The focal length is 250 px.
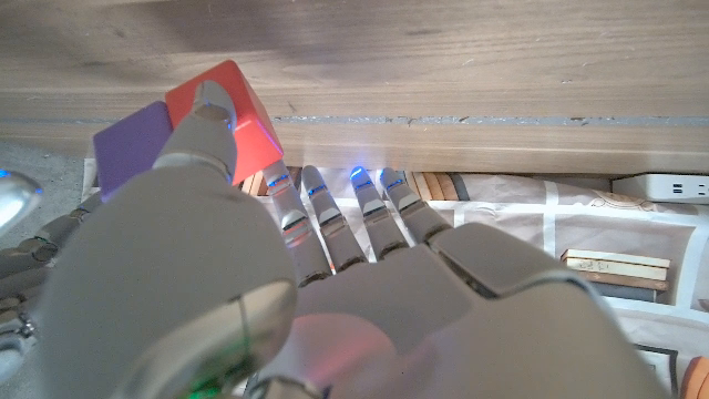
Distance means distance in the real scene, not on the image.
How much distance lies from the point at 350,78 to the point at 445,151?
0.231 meters

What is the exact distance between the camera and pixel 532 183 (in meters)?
0.467

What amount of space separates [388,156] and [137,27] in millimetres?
349

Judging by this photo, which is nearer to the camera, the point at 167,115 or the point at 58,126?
the point at 167,115

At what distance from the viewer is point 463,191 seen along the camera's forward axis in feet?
1.624

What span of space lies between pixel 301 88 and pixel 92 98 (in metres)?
0.266

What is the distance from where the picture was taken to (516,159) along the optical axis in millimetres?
396

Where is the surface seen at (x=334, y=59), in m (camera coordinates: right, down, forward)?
(-0.012, -0.105, 0.194)

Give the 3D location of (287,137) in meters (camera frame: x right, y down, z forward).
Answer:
(-0.095, -0.095, 0.384)

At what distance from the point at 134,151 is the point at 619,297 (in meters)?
0.671

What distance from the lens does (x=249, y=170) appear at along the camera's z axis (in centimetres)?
14.3

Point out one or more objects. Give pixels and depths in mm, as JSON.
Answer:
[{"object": "purple block", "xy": [126, 144], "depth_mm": 116}, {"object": "table", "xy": [444, 67], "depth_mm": 192}, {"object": "red block", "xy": [239, 105], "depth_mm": 117}]

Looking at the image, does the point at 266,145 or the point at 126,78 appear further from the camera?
the point at 126,78

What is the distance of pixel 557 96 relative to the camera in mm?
219

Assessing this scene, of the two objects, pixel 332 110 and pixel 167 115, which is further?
pixel 332 110

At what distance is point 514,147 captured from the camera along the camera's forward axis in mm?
352

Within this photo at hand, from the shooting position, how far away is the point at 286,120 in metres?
0.318

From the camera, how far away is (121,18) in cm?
16.9
